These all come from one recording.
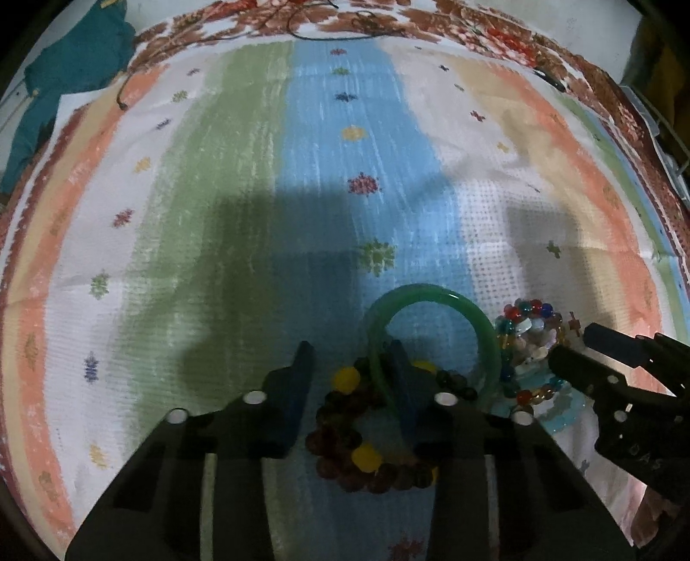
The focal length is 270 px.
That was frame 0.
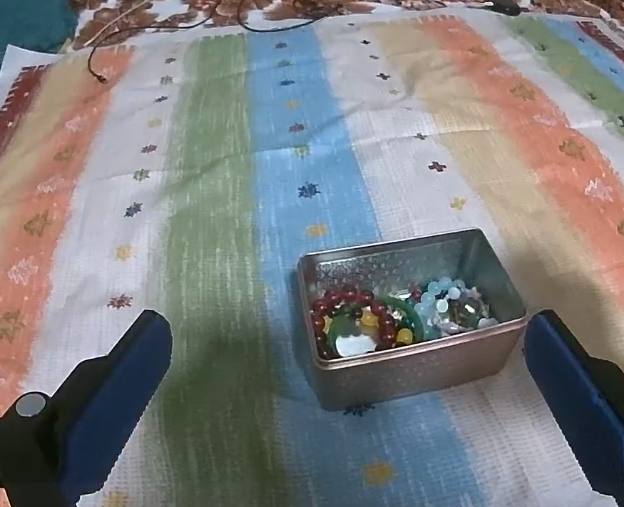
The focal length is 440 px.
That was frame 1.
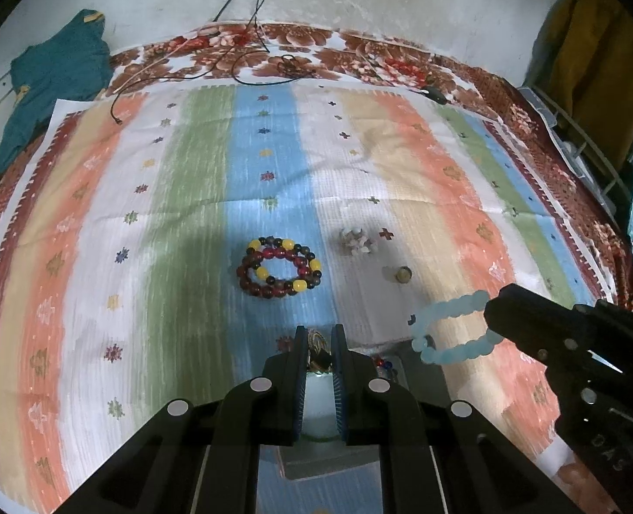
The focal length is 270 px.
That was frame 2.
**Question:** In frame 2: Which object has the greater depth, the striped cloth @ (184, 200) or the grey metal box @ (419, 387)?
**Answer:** Farther: the striped cloth

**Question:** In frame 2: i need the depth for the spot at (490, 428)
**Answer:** It's about 5.1 centimeters away.

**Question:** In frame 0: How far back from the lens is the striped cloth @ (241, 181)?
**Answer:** The depth is 16.2 centimeters.

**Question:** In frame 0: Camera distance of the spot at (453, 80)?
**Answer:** 24.4 centimeters from the camera.

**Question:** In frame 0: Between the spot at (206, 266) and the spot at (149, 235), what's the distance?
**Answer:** Straight line: 5.9 centimeters.

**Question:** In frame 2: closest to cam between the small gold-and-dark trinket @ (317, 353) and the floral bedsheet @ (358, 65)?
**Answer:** Closer: the small gold-and-dark trinket

